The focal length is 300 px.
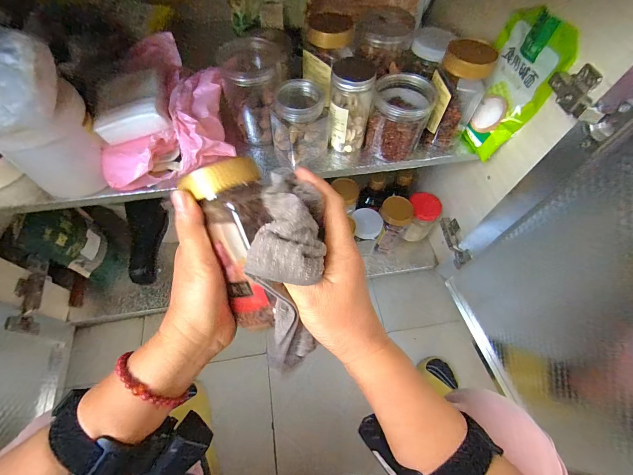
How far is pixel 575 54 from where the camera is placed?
34.7 centimetres

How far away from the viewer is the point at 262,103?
1.462 feet

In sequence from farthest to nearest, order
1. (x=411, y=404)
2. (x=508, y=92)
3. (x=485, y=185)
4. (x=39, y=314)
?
(x=39, y=314) → (x=485, y=185) → (x=508, y=92) → (x=411, y=404)

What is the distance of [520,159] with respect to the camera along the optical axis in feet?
1.44

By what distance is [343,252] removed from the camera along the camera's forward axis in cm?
22.3

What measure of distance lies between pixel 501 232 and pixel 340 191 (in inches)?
12.55

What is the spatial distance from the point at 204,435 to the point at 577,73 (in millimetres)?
543

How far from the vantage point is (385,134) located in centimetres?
44.3

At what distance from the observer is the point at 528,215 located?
0.46m

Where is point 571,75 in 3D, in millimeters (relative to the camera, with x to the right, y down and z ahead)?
(299, -190, 351)

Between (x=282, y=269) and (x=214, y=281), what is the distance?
0.232 feet

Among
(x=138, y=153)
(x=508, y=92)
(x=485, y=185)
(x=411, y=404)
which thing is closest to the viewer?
(x=411, y=404)

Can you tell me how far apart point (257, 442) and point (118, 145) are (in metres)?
0.63

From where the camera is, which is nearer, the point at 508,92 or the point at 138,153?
the point at 138,153

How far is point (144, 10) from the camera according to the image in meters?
0.52

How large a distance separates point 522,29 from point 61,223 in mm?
794

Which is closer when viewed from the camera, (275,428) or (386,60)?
(386,60)

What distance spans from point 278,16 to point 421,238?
539mm

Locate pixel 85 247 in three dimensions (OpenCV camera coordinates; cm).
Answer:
(-47.0, 2.1, 60.9)

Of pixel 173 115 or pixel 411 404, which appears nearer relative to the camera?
pixel 411 404

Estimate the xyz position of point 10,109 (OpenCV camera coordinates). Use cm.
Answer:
(-27.5, -11.5, 27.0)

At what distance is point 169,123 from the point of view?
1.294ft

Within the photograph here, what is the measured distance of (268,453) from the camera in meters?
0.63
